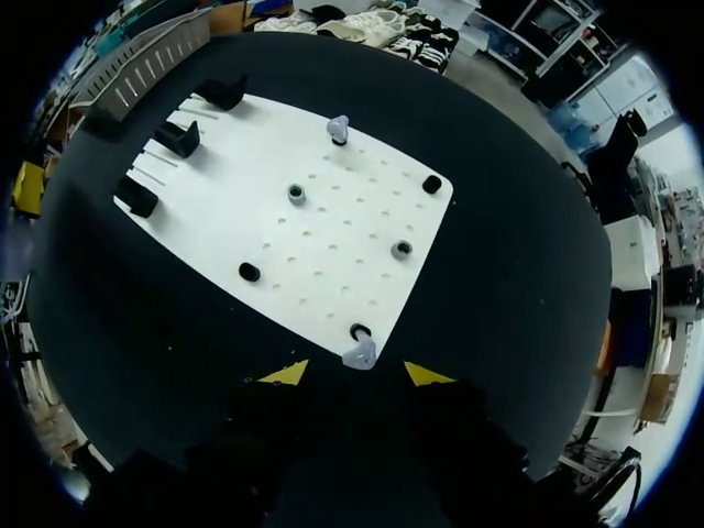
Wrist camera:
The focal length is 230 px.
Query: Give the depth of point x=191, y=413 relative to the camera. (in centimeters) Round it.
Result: ~13 cm.
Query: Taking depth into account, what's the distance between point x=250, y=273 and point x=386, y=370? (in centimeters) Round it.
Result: ~11 cm.
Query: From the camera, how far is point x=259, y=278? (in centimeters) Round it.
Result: ~14 cm.
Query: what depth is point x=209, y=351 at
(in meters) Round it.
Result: ~0.14 m.
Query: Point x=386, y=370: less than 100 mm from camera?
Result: No.
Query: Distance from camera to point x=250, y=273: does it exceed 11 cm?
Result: Yes.
